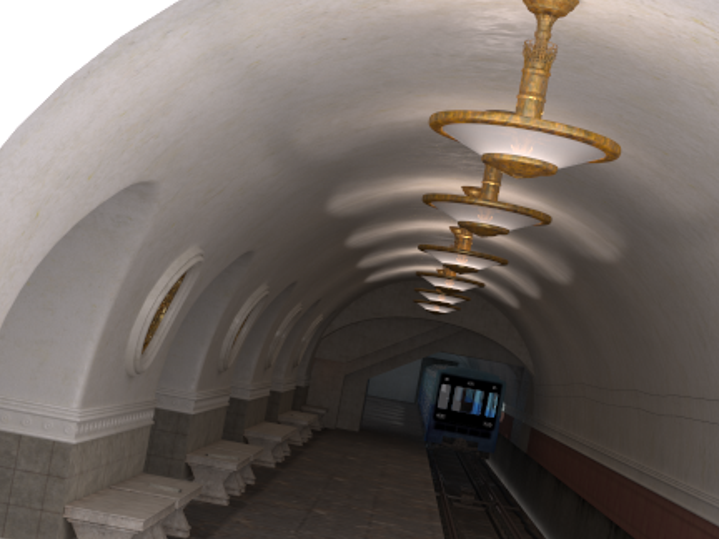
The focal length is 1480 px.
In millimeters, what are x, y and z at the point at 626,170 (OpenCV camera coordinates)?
(2141, -791, 11885)

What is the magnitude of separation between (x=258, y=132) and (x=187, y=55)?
9.16 ft

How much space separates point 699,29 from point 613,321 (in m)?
12.3

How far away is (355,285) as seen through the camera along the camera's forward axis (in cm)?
3034

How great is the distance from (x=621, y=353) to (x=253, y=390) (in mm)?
6213

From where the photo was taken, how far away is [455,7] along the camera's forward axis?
8141 mm

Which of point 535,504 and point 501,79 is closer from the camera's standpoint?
point 501,79

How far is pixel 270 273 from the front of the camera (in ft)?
59.7

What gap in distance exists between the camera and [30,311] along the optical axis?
1088 centimetres

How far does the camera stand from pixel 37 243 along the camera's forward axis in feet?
26.6

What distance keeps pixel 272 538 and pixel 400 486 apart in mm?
8918

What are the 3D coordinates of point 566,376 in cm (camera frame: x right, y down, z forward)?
(396, 205, 2813)

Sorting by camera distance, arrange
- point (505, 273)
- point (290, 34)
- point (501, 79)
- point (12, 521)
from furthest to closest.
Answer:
1. point (505, 273)
2. point (12, 521)
3. point (501, 79)
4. point (290, 34)

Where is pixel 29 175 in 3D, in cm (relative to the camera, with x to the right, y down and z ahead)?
(-161, -45, 723)

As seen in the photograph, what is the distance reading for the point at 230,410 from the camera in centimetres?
2284

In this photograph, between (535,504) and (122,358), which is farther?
(535,504)

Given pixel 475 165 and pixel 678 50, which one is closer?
pixel 678 50

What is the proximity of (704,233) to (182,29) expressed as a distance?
6.03 meters

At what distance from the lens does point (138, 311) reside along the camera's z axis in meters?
11.9

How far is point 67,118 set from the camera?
7.07 metres

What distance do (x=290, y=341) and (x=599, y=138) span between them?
71.2ft

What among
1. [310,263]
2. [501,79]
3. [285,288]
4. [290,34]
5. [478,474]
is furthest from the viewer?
[478,474]

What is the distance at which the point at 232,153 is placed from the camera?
10.5 metres
